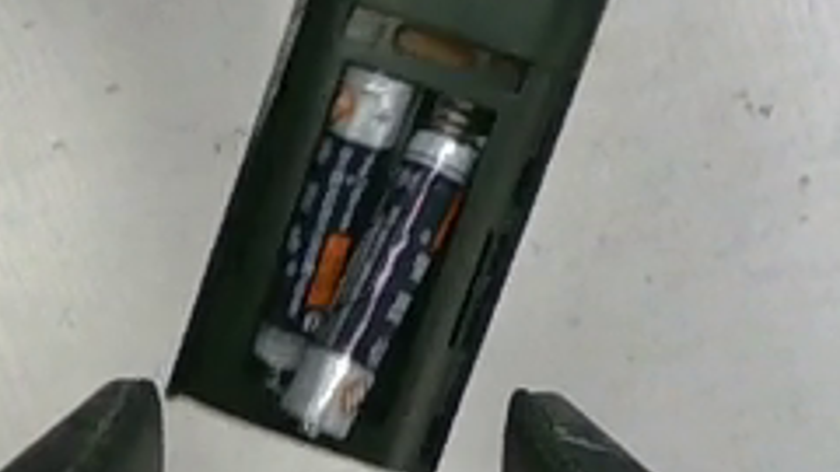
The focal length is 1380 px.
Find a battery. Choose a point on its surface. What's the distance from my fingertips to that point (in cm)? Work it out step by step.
Where the fingertips would meet: pixel (326, 417), depth ≈ 14.9 cm
Battery: pixel (372, 106), depth ≈ 18.4 cm
Forward = object depth - fingertip depth = 18.4 - 14.9 = 3.5 cm
Right of the fingertips ≈ 0.6 cm
Down from the fingertips ≈ -3.7 cm
Total distance = √(forward² + right² + down²) = √(3.5² + 0.6² + (-3.7)²) = 5.1 cm
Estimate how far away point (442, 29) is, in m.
0.181
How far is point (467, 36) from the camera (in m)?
0.181
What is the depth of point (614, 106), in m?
0.396
